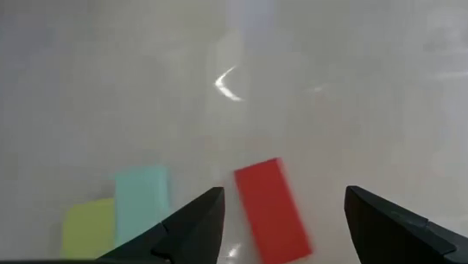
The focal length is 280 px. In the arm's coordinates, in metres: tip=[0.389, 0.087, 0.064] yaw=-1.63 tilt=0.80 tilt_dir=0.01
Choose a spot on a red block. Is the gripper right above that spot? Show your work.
Red block: at (271, 210)
Going straight down, the gripper lands at: (289, 227)
Gap right in the picture ~ -0.011 m
Gap up in the picture ~ 0.009 m
Picture right, in the arm's axes = (cos(yaw), sin(yaw)) = (cos(-1.63), sin(-1.63)) = (-0.059, -0.998)
Picture up, in the arm's axes = (-sin(yaw), cos(yaw)) = (0.998, -0.059)
Move = gap right * picture right + gap up * picture up = -0.011 * (-0.059, -0.998) + 0.009 * (0.998, -0.059) = (0.010, 0.010) m
Target = tip + move = (0.389, 0.087) + (0.010, 0.010) = (0.399, 0.097) m
Distance to move = sqrt(0.010**2 + 0.010**2) = 0.014 m
Lined up (within 0.02 m)? 0.014 < 0.02, so yes
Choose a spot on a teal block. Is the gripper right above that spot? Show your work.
Teal block: at (142, 203)
Going straight down, the gripper lands at: (289, 227)
Gap right in the picture ~ -0.085 m
Gap up in the picture ~ 0.012 m
Picture right, in the arm's axes = (cos(yaw), sin(yaw)) = (cos(-1.63), sin(-1.63)) = (-0.059, -0.998)
Picture up, in the arm's axes = (-sin(yaw), cos(yaw)) = (0.998, -0.059)
Move = gap right * picture right + gap up * picture up = -0.085 * (-0.059, -0.998) + 0.012 * (0.998, -0.059) = (0.017, 0.084) m
Target = tip + move = (0.389, 0.087) + (0.017, 0.084) = (0.406, 0.171) m
Distance to move = sqrt(0.017**2 + 0.084**2) = 0.086 m
Lined up (within 0.02 m)? 0.086 >= 0.02, so no
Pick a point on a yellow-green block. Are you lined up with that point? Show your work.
Yellow-green block: at (88, 227)
Going straight down, the gripper lands at: (289, 227)
Gap right in the picture ~ -0.114 m
Gap up in the picture ~ -0.002 m
Picture right, in the arm's axes = (cos(yaw), sin(yaw)) = (cos(-1.63), sin(-1.63)) = (-0.059, -0.998)
Picture up, in the arm's axes = (-sin(yaw), cos(yaw)) = (0.998, -0.059)
Move = gap right * picture right + gap up * picture up = -0.114 * (-0.059, -0.998) + (-0.002) * (0.998, -0.059) = (0.005, 0.114) m
Target = tip + move = (0.389, 0.087) + (0.005, 0.114) = (0.394, 0.201) m
Distance to move = sqrt(0.005**2 + 0.114**2) = 0.114 m
Lined up (within 0.02 m)? 0.114 >= 0.02, so no
